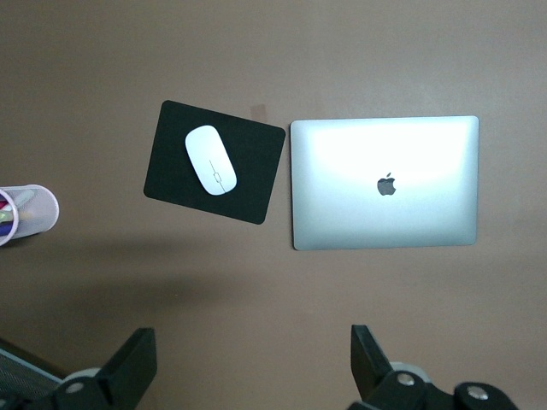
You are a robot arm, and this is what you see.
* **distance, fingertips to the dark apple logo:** 430 millimetres
